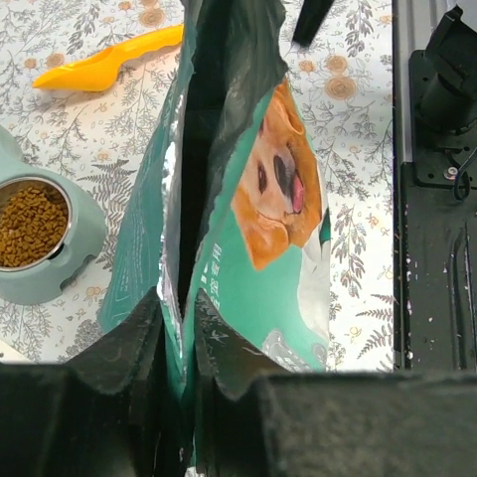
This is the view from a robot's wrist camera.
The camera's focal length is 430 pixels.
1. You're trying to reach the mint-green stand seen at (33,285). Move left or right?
Left, I think.
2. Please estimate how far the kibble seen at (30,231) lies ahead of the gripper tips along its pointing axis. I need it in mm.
248 mm more.
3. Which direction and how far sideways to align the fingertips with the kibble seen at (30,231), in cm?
Probably 17.6 cm left.
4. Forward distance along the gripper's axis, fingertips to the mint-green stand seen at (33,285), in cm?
About 18.1 cm, forward only.
